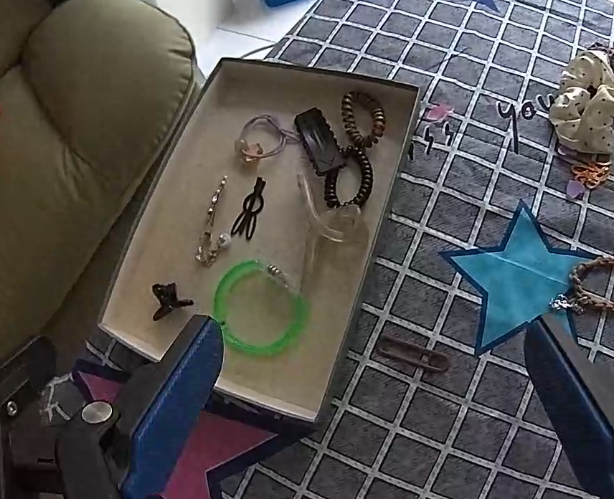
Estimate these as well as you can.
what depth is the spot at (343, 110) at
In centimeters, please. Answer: 38.7 centimeters from the camera.
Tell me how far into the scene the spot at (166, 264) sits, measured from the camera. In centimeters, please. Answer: 39.4 centimeters or so.
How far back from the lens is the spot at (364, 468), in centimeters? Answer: Approximately 30.9 centimeters.
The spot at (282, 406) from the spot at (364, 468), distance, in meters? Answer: Close to 0.079 meters.
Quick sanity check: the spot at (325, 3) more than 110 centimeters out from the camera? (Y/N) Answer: N.
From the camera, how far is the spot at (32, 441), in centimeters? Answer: That's 8.0 centimeters.
